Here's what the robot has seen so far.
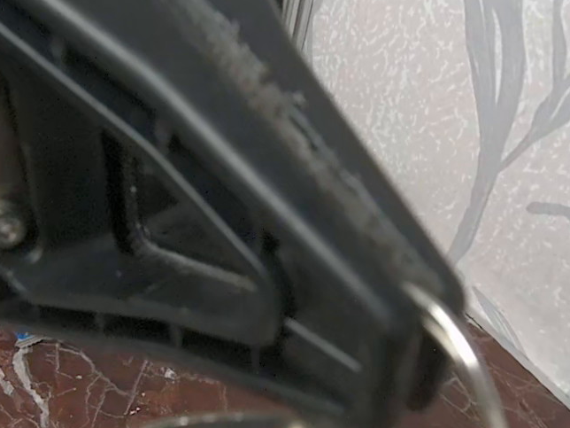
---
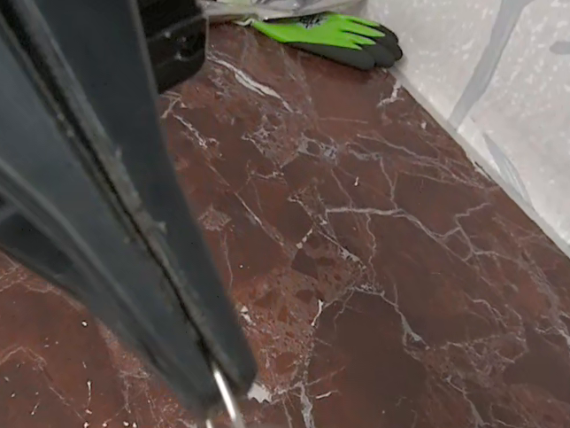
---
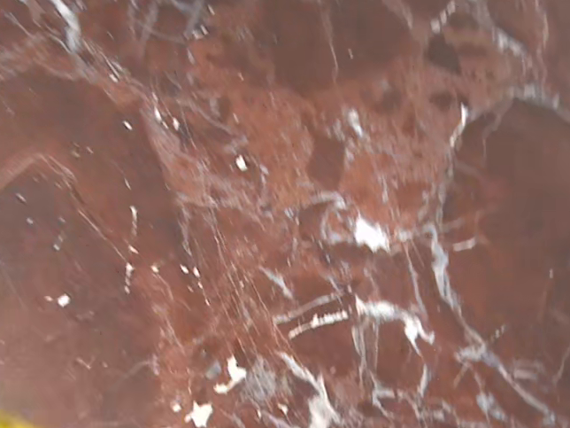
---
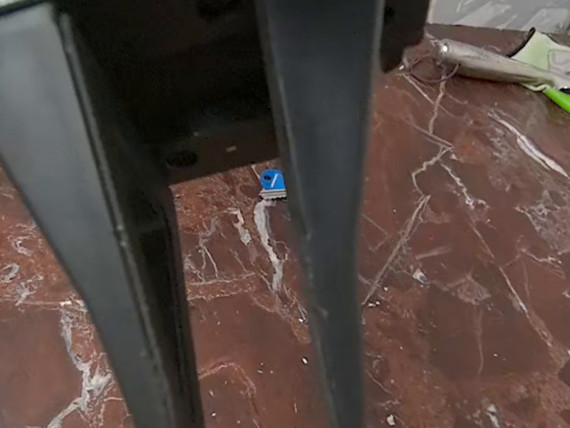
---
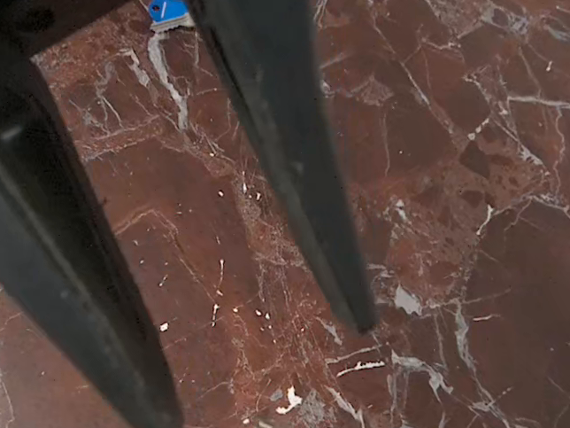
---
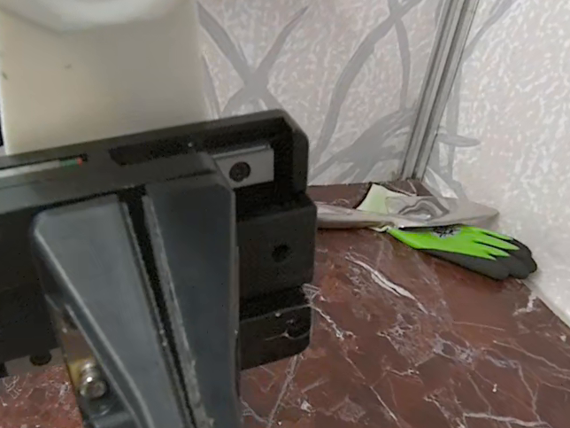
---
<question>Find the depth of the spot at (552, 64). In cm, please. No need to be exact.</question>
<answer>78</answer>
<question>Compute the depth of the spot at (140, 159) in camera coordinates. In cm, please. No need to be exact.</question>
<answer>16</answer>
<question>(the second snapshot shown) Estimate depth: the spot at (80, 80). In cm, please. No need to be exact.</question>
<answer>9</answer>
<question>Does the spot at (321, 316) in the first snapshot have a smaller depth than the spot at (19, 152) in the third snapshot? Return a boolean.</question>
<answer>True</answer>
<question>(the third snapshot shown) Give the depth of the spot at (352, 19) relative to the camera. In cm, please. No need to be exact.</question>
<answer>38</answer>
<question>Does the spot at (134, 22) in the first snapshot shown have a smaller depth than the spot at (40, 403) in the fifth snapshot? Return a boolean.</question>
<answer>True</answer>
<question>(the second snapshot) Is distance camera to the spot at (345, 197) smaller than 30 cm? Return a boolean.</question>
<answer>False</answer>
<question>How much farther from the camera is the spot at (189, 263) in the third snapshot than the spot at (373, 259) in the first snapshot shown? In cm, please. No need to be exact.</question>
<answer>24</answer>
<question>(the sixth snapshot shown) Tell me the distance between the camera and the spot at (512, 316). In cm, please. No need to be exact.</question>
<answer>70</answer>
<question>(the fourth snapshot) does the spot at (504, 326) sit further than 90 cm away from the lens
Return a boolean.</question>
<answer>False</answer>
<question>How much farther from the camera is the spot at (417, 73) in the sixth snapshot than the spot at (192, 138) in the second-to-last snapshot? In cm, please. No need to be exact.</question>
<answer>51</answer>
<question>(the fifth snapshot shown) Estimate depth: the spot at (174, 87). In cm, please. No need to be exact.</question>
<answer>45</answer>
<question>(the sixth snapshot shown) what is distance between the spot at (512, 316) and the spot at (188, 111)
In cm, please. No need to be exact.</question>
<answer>63</answer>
